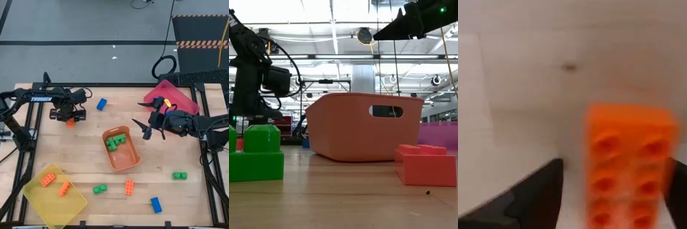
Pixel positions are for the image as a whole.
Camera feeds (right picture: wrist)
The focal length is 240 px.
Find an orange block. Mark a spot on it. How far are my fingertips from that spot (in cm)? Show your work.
Where the fingertips would meet: at (611, 171), depth ≈ 11.0 cm
Orange block: at (629, 179), depth ≈ 8.6 cm
Forward = object depth - fingertip depth = 8.6 - 11.0 = -2.4 cm
Right of the fingertips ≈ 0.4 cm
Down from the fingertips ≈ -0.1 cm
Straight-line distance = √(forward² + right² + down²) = √((-2.4)² + 0.4² + (-0.1)²) = 2.4 cm
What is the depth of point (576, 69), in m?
0.092
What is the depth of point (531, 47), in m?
0.089
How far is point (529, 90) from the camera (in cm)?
9.6
